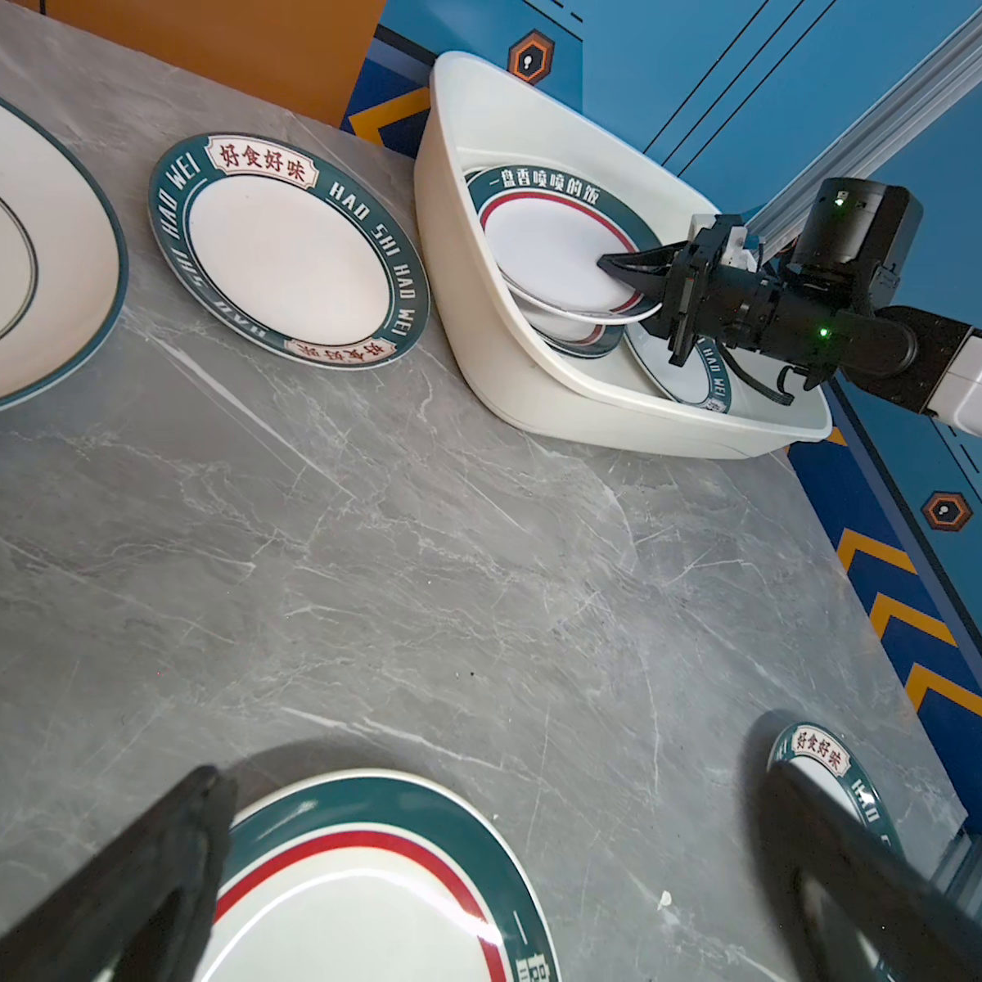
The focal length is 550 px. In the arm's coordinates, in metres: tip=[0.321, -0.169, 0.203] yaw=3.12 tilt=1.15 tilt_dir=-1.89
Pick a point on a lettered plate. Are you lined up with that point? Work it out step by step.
Lettered plate: pixel (376, 885)
Where the gripper would land if lowered vertically: (231, 848)
Error right in the image ≈ 0.066 m
Error up in the image ≈ -0.013 m
Image right, in the arm's axes = (cos(yaw), sin(yaw)) = (cos(3.12), sin(3.12)) = (-1.000, 0.022)
Image up, in the arm's axes = (-sin(yaw), cos(yaw)) = (-0.022, -1.000)
Move = error right × image right + error up × image up = 0.066 × (-1.000, 0.022) + (-0.013) × (-0.022, -1.000) = (-0.066, 0.014) m
Goal = tip + move = (0.321, -0.169) + (-0.066, 0.014) = (0.255, -0.155) m
Length of the move = √((-0.066)² + 0.014²) = 0.067 m
Lined up (within 0.02 m)? 0.067 ≥ 0.02, so no
